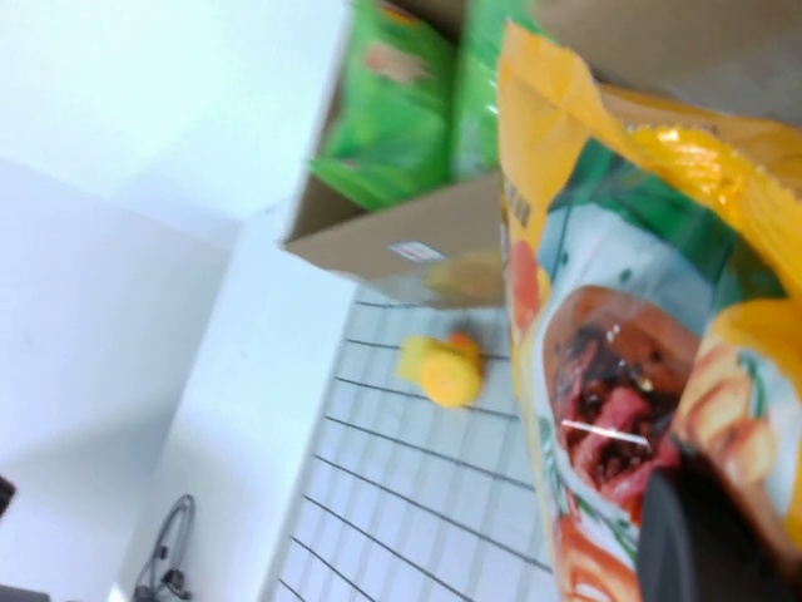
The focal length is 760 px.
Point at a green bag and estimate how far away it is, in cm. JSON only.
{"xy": [385, 153], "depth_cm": 49.8}
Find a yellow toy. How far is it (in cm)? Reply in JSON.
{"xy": [446, 369], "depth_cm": 55.2}
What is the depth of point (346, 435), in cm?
70.0
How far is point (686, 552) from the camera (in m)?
0.090
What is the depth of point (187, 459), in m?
1.102
